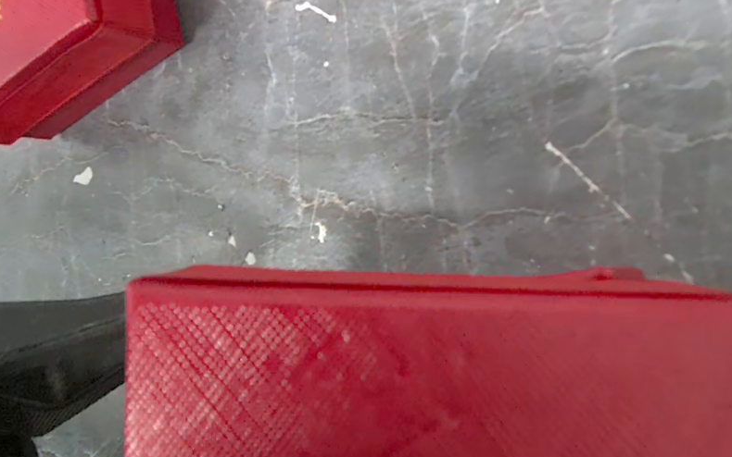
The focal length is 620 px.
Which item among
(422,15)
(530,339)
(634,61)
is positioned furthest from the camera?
(422,15)

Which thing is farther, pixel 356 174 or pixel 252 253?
pixel 252 253

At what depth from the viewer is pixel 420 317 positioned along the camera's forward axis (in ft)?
0.265

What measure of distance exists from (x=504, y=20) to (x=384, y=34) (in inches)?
1.33

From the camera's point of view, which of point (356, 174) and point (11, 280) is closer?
point (356, 174)

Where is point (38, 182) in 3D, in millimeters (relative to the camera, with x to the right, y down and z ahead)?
(-127, -18, 257)

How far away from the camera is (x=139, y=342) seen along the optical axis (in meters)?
0.087

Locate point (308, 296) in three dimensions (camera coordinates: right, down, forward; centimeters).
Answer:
(-0.7, 0.8, 8.4)

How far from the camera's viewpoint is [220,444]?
8.4cm

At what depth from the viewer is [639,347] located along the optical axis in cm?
7.6

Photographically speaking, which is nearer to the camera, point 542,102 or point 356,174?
point 542,102

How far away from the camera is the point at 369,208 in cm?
16.5

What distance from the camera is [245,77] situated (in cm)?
19.0

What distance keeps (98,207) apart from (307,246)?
3.86 inches

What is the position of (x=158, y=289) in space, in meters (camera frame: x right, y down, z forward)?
(-0.027, 0.007, 0.087)

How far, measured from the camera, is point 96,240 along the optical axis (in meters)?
0.235

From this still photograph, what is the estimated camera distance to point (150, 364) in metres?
0.086

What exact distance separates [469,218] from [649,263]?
0.042m

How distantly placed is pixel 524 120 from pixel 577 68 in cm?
1.6

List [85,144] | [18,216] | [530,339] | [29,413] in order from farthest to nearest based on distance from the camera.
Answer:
[18,216], [85,144], [29,413], [530,339]

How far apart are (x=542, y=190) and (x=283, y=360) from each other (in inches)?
3.05

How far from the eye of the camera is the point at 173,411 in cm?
8.5

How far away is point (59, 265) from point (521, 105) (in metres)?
0.190
